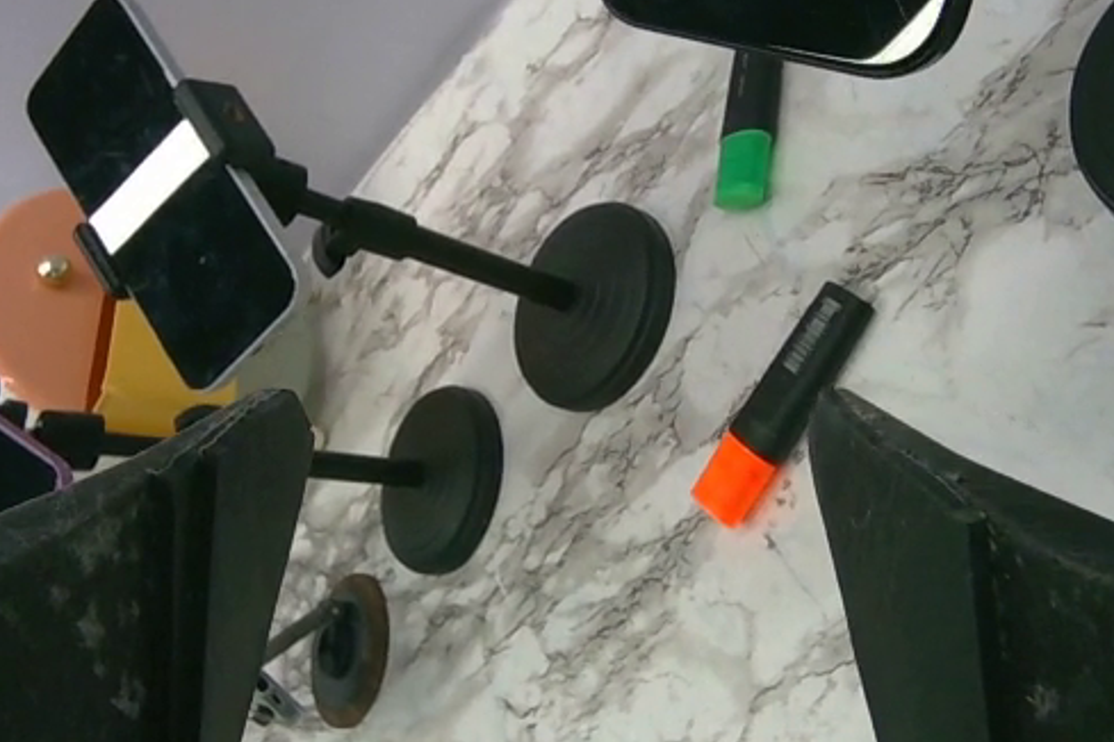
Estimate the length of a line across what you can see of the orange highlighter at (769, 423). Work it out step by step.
Physical span ≈ 10.4 cm
Edges: (710, 513), (854, 297)
Apparent span = √((854 - 710)² + (513 - 297)²) = 260 px
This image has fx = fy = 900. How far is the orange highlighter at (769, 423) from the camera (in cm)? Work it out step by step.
Depth = focal length × physical span / apparent span = 900 × 10.4 / 260 = 36.0 cm
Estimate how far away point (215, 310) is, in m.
0.320
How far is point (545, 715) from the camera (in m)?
0.425
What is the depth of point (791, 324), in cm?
37.7
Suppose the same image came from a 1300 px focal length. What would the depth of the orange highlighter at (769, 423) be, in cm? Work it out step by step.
Depth = focal length × physical span / apparent span = 1300 × 10.4 / 260 = 52.0 cm
